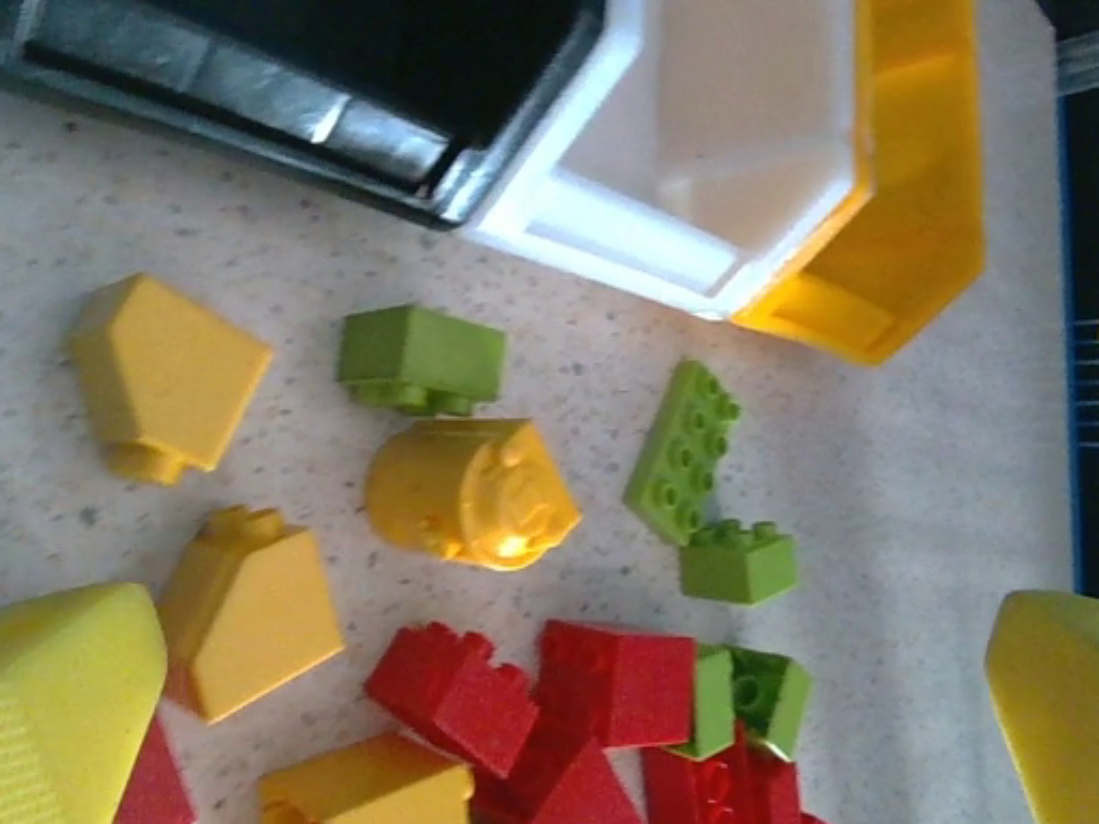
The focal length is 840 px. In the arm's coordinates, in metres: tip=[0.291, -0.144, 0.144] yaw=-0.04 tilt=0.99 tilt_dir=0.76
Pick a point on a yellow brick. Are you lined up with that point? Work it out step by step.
Yellow brick: pixel (381, 786)
Where the gripper would land if it went straight down: (139, 544)
Offset right in the image ≈ 0.048 m
Offset up in the image ≈ -0.056 m
Image right, in the arm's axes = (cos(yaw), sin(yaw)) = (cos(-0.04), sin(-0.04)) = (0.999, -0.040)
Image up, in the arm's axes = (-sin(yaw), cos(yaw)) = (0.040, 0.999)
Move = offset right × image right + offset up × image up = 0.048 × (0.999, -0.040) + (-0.056) × (0.040, 0.999) = (0.046, -0.058) m
Target = tip + move = (0.291, -0.144) + (0.046, -0.058) = (0.337, -0.202) m
Length of the move = √(0.046² + (-0.058)²) = 0.074 m
Lined up (within 0.02 m)? 0.074 ≥ 0.02, so no
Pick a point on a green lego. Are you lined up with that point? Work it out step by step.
Green lego: pixel (685, 443)
Where the gripper would land if it went straight down: (139, 544)
Offset right in the image ≈ 0.183 m
Offset up in the image ≈ 0.026 m
Image right, in the arm's axes = (cos(yaw), sin(yaw)) = (cos(-0.04), sin(-0.04)) = (0.999, -0.040)
Image up, in the arm's axes = (-sin(yaw), cos(yaw)) = (0.040, 0.999)
Move = offset right × image right + offset up × image up = 0.183 × (0.999, -0.040) + 0.026 × (0.040, 0.999) = (0.184, 0.019) m
Target = tip + move = (0.291, -0.144) + (0.184, 0.019) = (0.475, -0.125) m
Length of the move = √(0.184² + 0.019²) = 0.185 m
Lined up (within 0.02 m)? 0.185 ≥ 0.02, so no
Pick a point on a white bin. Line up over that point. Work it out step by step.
White bin: pixel (692, 157)
Where the gripper would land if it went straight down: (139, 544)
Offset right in the image ≈ 0.179 m
Offset up in the image ≈ 0.133 m
Image right, in the arm's axes = (cos(yaw), sin(yaw)) = (cos(-0.04), sin(-0.04)) = (0.999, -0.040)
Image up, in the arm's axes = (-sin(yaw), cos(yaw)) = (0.040, 0.999)
Move = offset right × image right + offset up × image up = 0.179 × (0.999, -0.040) + 0.133 × (0.040, 0.999) = (0.184, 0.126) m
Target = tip + move = (0.291, -0.144) + (0.184, 0.126) = (0.475, -0.018) m
Length of the move = √(0.184² + 0.126²) = 0.223 m
Lined up before moving (within 0.02 m)? 0.223 ≥ 0.02, so no
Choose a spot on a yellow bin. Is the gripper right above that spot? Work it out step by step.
Yellow bin: pixel (887, 269)
Where the gripper would land if it went straight down: (139, 544)
Offset right in the image ≈ 0.299 m
Offset up in the image ≈ 0.107 m
Image right, in the arm's axes = (cos(yaw), sin(yaw)) = (cos(-0.04), sin(-0.04)) = (0.999, -0.040)
Image up, in the arm's axes = (-sin(yaw), cos(yaw)) = (0.040, 0.999)
Move = offset right × image right + offset up × image up = 0.299 × (0.999, -0.040) + 0.107 × (0.040, 0.999) = (0.303, 0.095) m
Target = tip + move = (0.291, -0.144) + (0.303, 0.095) = (0.594, -0.049) m
Length of the move = √(0.303² + 0.095²) = 0.318 m
Lined up (within 0.02 m)? 0.318 ≥ 0.02, so no
